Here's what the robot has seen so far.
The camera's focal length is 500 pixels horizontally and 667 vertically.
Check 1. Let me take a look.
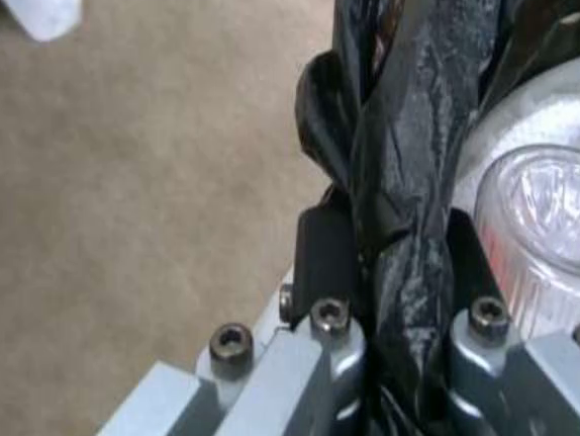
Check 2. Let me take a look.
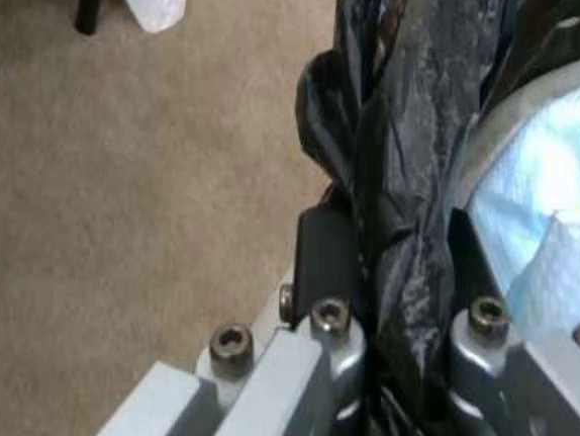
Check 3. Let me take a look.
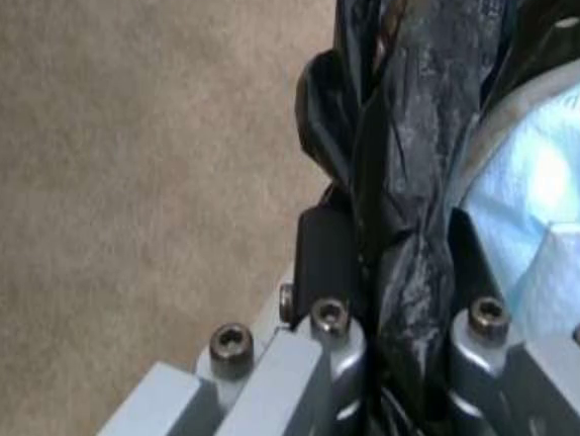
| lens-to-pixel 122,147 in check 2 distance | 62.5cm |
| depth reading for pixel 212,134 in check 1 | 76.7cm |
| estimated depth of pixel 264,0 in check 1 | 98.2cm |
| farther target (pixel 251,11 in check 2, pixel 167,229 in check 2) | pixel 251,11 in check 2 |
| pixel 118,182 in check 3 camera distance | 54.7cm |
